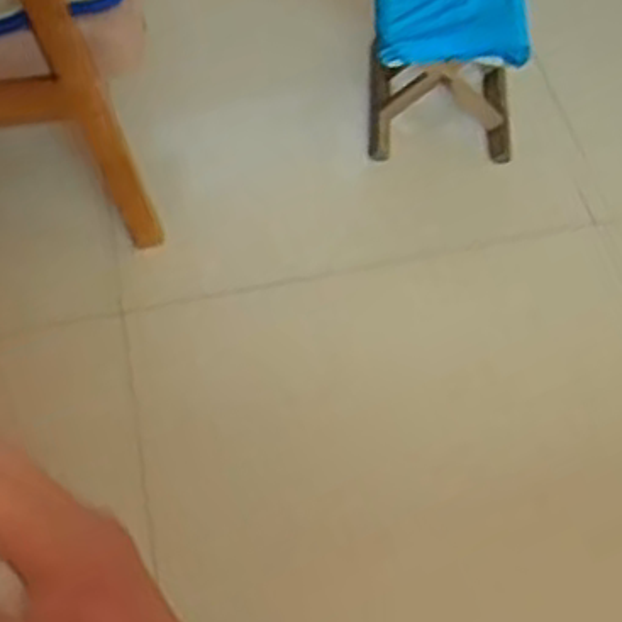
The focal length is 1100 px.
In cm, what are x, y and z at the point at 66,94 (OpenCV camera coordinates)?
(-31.7, -28.2, 140.8)

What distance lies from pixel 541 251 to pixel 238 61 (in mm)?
667

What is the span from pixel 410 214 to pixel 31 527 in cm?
146.2

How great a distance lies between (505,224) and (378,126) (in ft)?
0.869

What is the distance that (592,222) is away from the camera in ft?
5.678

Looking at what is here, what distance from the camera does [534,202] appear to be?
1759mm

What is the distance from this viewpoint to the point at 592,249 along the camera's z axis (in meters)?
1.724

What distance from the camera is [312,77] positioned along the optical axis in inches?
74.37

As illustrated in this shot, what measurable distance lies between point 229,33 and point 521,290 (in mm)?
747

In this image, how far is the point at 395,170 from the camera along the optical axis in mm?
1781

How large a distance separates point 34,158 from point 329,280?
0.531 m

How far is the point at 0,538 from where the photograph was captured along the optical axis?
1.104 ft

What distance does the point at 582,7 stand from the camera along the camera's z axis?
2.016 m

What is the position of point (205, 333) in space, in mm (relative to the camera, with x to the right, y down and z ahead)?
(-160, 32, 1673)

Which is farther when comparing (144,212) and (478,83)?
(478,83)

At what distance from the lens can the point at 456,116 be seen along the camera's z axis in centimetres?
179.2

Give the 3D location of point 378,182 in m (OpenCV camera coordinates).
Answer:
(0.110, -0.210, 1.772)

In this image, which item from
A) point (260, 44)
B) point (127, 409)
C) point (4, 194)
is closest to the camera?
point (127, 409)

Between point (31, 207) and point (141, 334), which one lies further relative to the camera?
point (31, 207)

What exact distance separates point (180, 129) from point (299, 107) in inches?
8.81

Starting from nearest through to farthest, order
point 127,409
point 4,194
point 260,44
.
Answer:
1. point 127,409
2. point 4,194
3. point 260,44

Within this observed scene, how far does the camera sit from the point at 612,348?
167.2 cm

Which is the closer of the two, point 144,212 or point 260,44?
point 144,212
